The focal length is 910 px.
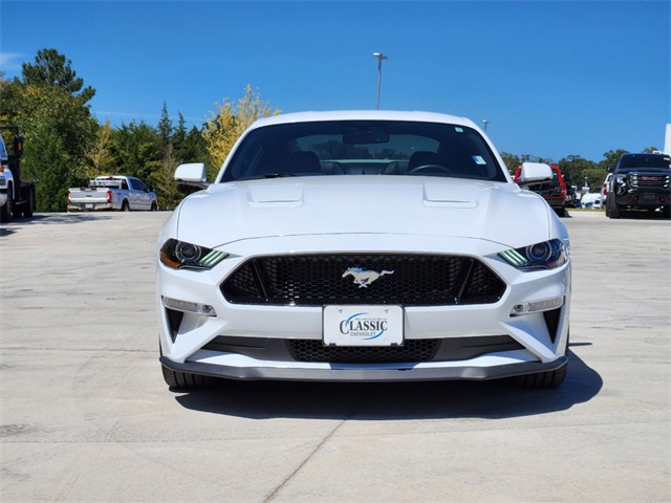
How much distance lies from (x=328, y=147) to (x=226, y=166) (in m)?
0.69

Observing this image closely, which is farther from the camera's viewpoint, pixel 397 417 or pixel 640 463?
pixel 397 417

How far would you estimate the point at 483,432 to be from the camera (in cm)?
375

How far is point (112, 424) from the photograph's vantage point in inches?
152

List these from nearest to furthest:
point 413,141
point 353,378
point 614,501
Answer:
point 614,501 < point 353,378 < point 413,141

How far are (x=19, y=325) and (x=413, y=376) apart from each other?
12.2 feet

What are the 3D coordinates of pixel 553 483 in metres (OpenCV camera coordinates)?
(0.74, 0.79, 3.11)

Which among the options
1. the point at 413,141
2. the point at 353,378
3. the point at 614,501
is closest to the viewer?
the point at 614,501

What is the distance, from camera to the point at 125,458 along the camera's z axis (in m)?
3.40

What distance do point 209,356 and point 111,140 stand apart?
2448 inches

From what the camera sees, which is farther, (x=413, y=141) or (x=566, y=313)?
(x=413, y=141)

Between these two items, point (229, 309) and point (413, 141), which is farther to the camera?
point (413, 141)

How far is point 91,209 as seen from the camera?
34.3m

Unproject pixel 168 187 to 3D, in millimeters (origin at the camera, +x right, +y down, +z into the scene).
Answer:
(-12169, -4692, 66312)

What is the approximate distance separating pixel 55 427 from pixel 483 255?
1942 millimetres

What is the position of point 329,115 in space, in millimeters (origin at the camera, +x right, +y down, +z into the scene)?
(-39, -909, 6102)

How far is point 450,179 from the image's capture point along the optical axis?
5.07m

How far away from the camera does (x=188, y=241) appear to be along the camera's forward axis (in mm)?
3998

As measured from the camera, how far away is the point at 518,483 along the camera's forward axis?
3117mm

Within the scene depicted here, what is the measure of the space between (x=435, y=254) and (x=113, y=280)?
6178mm

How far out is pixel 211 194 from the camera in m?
4.67

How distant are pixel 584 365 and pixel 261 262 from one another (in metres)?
2.20

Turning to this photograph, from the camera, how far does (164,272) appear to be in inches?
160
